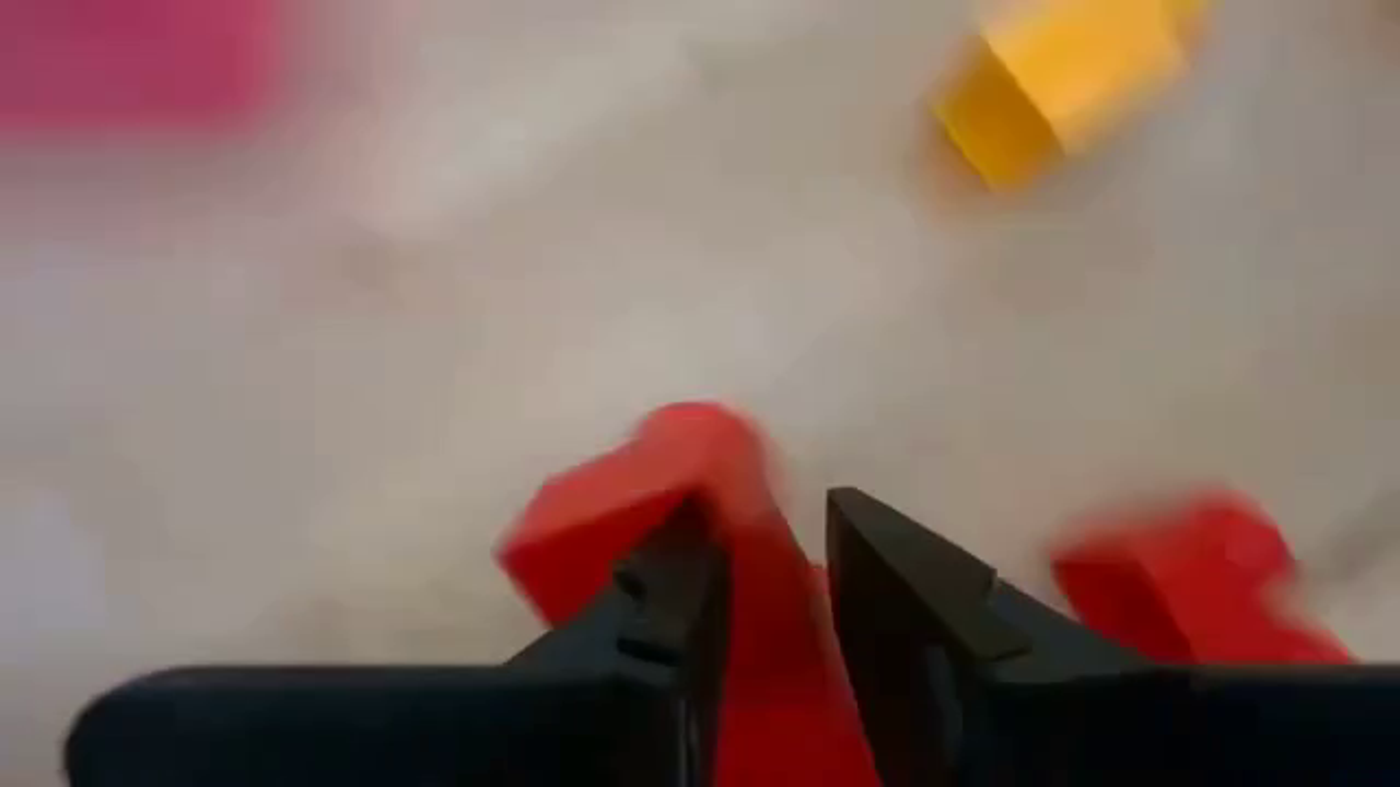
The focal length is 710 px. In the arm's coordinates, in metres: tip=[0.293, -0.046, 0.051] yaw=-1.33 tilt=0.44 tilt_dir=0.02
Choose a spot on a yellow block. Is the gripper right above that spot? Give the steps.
Yellow block: at (1077, 57)
Spot straight below the gripper: (722, 499)
Gap right in the picture ~ 0.076 m
Gap up in the picture ~ 0.098 m
Picture right, in the arm's axes = (cos(yaw), sin(yaw)) = (cos(-1.33), sin(-1.33)) = (0.238, -0.971)
Picture up, in the arm's axes = (-sin(yaw), cos(yaw)) = (0.971, 0.238)
Move = gap right * picture right + gap up * picture up = 0.076 * (0.238, -0.971) + 0.098 * (0.971, 0.238) = (0.113, -0.050) m
Target = tip + move = (0.293, -0.046) + (0.113, -0.050) = (0.406, -0.096) m
Length of the move = sqrt(0.113**2 + (-0.050)**2) = 0.124 m
Lined up (within 0.02 m)? 0.124 >= 0.02, so no
